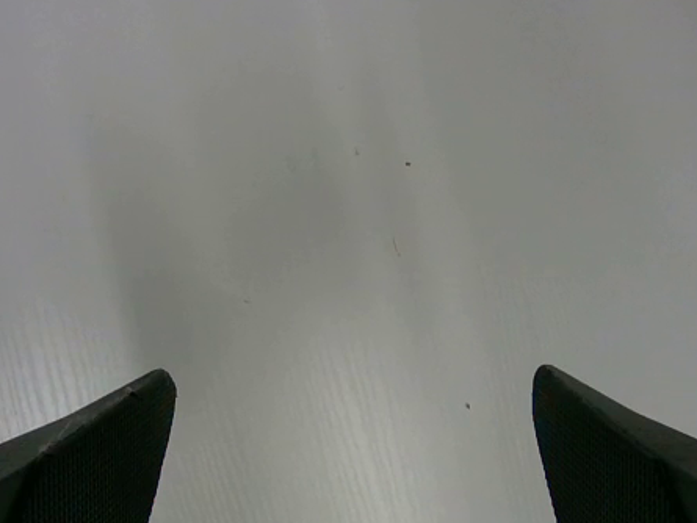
> From this vantage point, how far off is the spot at (614, 199)? A rough figure will do.
38 centimeters
> What's the depth to the spot at (174, 266)? A rough figure will do.
30 centimeters
> The spot at (252, 292) — depth? A rough figure will do.
31 centimeters
> Assess if the spot at (652, 478) is at a larger distance from the camera than the spot at (332, 38). Reply YES or NO.
NO
> Could you estimate how far the spot at (251, 307) is from the camera? A rough figure will do.
31 centimeters
> Along the viewing direction, how far away is the spot at (600, 306)? A rough figure will do.
37 centimeters
